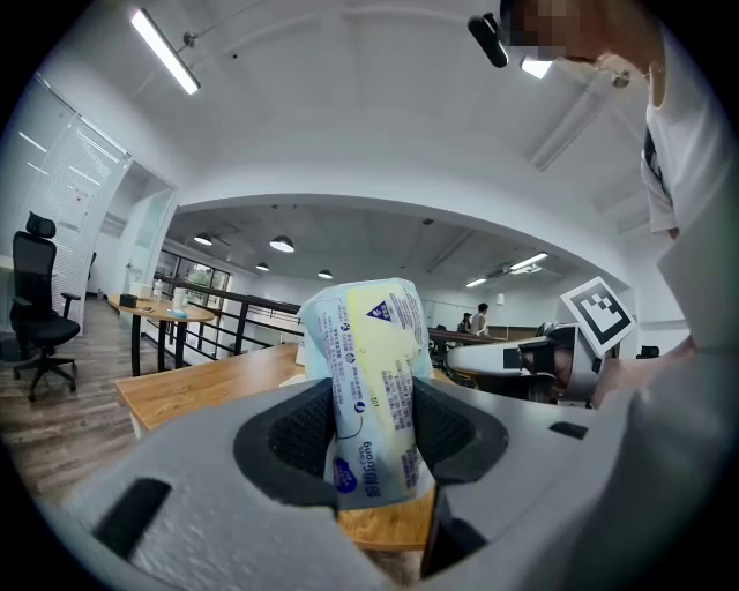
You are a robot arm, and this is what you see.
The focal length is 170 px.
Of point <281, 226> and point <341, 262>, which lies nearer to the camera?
Point <281, 226>.
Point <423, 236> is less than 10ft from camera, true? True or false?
False.
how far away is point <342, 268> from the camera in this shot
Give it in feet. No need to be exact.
23ft.
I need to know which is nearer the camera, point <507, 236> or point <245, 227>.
Point <507, 236>.
